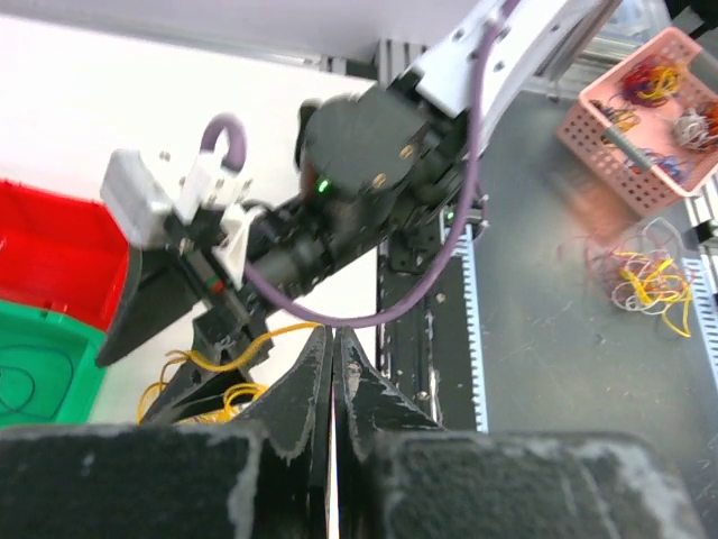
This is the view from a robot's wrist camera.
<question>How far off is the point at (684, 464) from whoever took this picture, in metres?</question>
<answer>0.607 m from the camera.</answer>
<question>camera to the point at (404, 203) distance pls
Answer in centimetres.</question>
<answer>The depth is 32.3 cm.</answer>
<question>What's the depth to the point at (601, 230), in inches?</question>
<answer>I'd estimate 28.7 in.</answer>
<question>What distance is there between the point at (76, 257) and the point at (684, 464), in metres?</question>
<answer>Just about 0.768 m.</answer>
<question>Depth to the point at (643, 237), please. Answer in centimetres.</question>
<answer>That's 74.0 cm.</answer>
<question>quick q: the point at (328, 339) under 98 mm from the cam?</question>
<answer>Nope.</answer>
